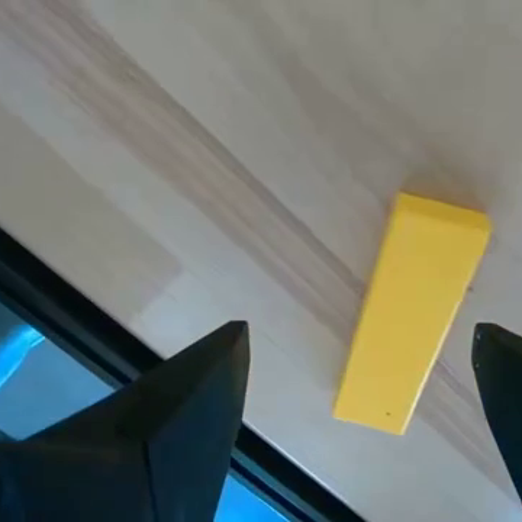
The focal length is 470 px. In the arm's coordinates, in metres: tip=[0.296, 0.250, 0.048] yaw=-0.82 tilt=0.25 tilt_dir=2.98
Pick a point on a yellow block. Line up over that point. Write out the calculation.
Yellow block: at (415, 313)
Where the gripper would land: (381, 257)
Offset right in the picture ≈ 0.012 m
Offset up in the picture ≈ -0.018 m
Picture right, in the arm's axes = (cos(yaw), sin(yaw)) = (cos(-0.82), sin(-0.82)) = (0.682, -0.731)
Picture up, in the arm's axes = (-sin(yaw), cos(yaw)) = (0.731, 0.682)
Move = offset right * picture right + offset up * picture up = 0.012 * (0.682, -0.731) + (-0.018) * (0.731, 0.682) = (-0.005, -0.021) m
Goal = tip + move = (0.296, 0.250) + (-0.005, -0.021) = (0.291, 0.229) m
Distance to move = sqrt((-0.005)^2 + (-0.021)^2) = 0.022 m
Lined up before the move (within 0.02 m)? 0.022 >= 0.02, so no
